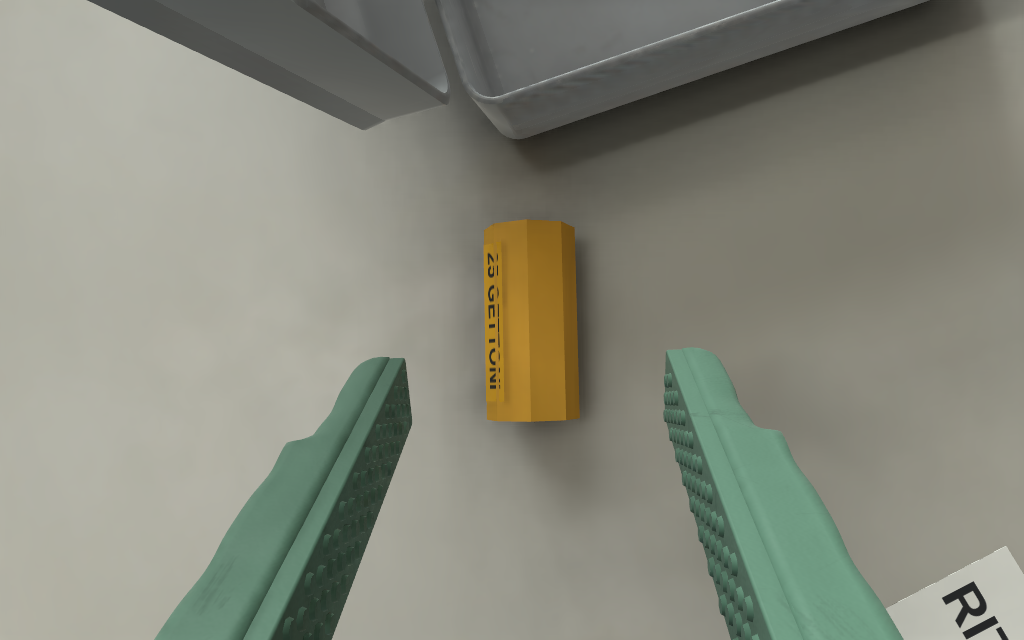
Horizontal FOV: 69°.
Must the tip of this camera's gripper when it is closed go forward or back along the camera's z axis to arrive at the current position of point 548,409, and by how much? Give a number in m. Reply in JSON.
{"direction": "forward", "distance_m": 0.038}

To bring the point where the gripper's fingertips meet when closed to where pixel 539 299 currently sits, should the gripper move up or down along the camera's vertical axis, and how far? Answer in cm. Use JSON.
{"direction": "up", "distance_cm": 2.1}

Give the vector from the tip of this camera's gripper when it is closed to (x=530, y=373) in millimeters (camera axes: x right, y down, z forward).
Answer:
(0, 0, 37)

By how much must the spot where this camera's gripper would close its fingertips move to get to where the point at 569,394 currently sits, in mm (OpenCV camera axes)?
(11, 6, 43)

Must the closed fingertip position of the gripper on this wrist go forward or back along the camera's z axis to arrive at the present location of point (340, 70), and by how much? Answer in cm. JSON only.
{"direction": "back", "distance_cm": 2.2}

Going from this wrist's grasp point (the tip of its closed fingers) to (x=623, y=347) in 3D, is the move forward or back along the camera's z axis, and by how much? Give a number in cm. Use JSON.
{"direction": "forward", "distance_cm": 6.3}

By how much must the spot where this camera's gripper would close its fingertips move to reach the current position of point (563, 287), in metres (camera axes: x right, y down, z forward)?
(0.009, -0.024, 0.043)

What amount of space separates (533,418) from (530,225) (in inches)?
2.11

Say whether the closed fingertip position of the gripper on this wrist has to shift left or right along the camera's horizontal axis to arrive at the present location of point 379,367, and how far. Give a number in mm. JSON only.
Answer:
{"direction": "left", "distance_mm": 34}

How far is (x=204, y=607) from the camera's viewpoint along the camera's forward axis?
0.092 meters

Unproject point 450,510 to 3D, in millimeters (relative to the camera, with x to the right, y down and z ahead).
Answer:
(-19, 59, 230)

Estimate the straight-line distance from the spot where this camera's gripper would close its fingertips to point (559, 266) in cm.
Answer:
5.3

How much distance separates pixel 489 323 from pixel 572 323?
0.079 feet

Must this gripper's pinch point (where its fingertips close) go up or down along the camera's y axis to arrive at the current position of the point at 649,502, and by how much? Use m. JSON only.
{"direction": "down", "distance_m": 0.040}

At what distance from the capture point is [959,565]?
218mm

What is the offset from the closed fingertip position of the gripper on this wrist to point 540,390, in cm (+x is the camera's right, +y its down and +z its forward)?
(0.3, 0.4, 3.8)

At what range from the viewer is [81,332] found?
24.3 centimetres

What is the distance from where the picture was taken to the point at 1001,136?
227 mm

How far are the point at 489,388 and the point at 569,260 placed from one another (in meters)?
0.043

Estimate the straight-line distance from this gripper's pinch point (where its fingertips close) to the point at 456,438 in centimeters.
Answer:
7.1
